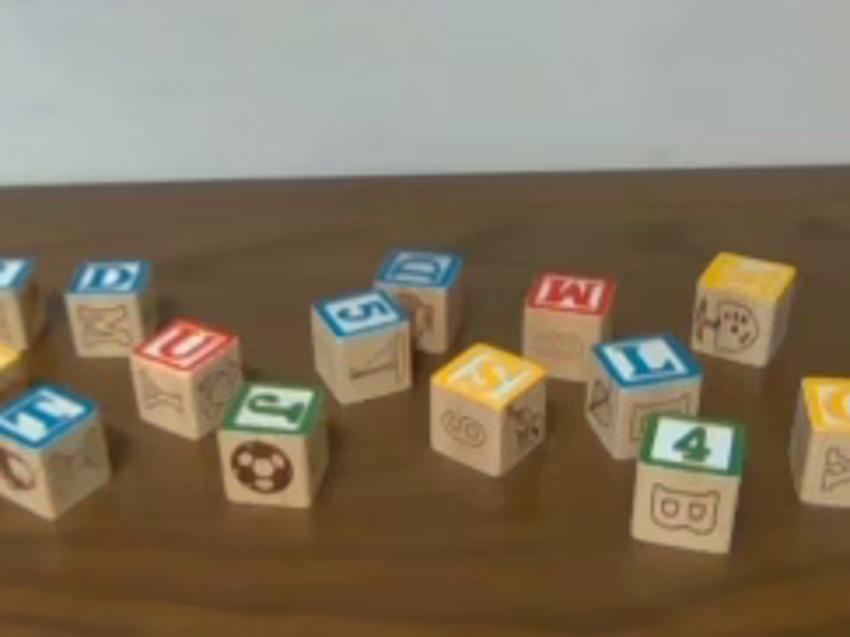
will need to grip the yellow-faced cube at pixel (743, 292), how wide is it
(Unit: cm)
around 3.2 cm
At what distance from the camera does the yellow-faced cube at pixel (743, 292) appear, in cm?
around 43.1 cm
